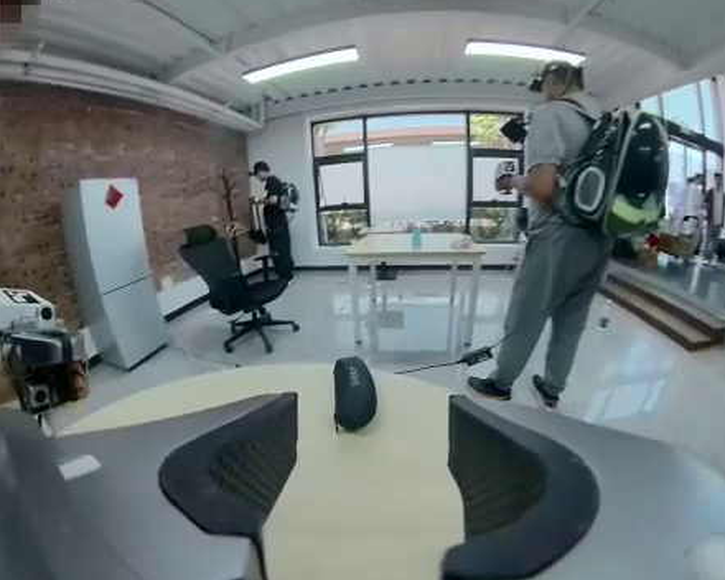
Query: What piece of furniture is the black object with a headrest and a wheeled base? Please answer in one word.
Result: Chair
Query: From where this photo was taken, how far away is the surface at <378, 73>?
Result: It's roughly 2.77 metres from the lens.
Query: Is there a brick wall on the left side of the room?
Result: Yes, there is.
Query: Tell me how far into the scene the spot at <356, 394> sits, measured from the camera.
Result: Estimated at 0.38 metres.
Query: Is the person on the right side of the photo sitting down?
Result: No, that person is standing.
